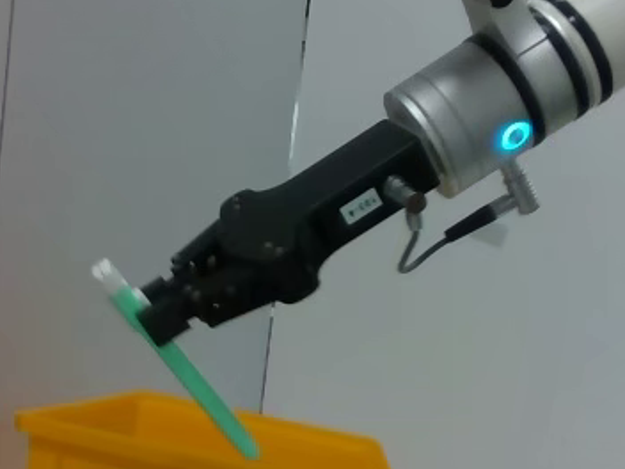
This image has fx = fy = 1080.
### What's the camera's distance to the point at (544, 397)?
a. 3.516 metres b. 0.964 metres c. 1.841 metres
b

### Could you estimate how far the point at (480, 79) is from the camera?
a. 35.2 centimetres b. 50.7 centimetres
b

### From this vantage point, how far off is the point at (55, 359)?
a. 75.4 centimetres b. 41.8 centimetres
a

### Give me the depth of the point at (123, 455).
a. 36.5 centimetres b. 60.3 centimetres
b

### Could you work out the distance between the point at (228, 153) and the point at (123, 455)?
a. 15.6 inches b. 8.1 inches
a

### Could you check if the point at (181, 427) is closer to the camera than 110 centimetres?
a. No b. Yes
b

